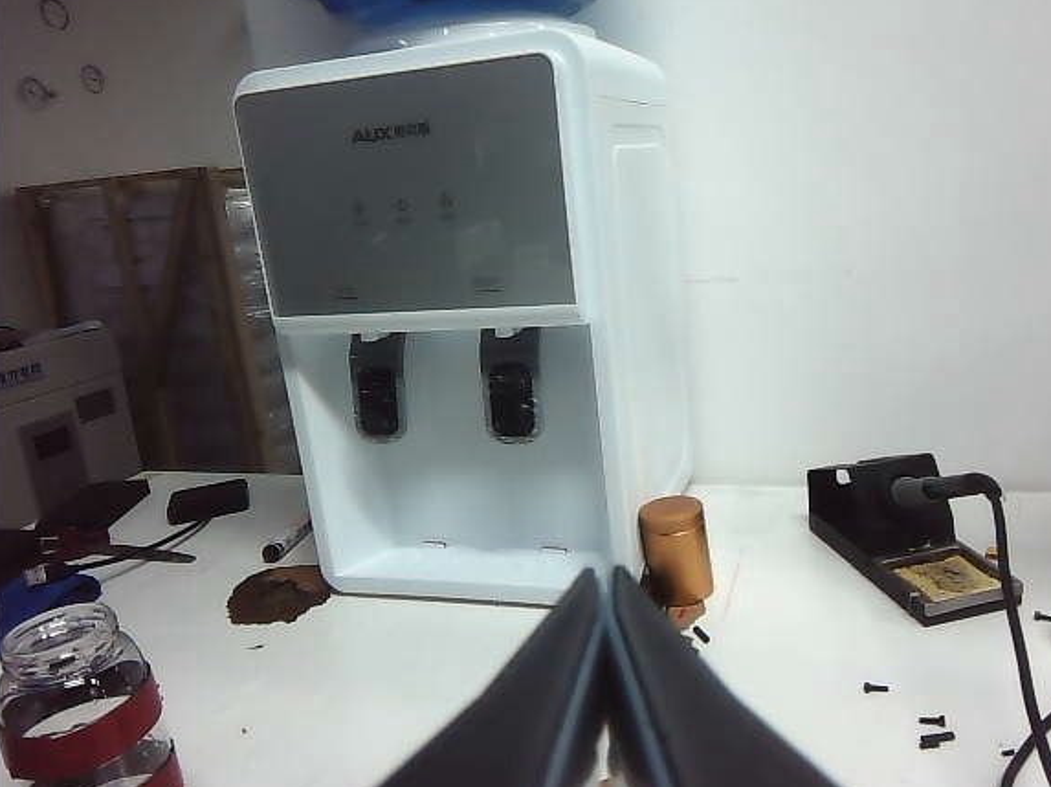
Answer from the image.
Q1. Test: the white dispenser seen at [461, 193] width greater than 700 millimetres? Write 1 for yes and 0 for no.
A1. 0

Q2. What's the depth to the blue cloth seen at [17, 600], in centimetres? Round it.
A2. 65

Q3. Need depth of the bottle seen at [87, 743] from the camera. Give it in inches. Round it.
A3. 14

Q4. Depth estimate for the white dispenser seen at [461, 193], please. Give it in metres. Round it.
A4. 0.52

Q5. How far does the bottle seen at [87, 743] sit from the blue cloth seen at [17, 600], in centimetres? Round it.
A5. 36

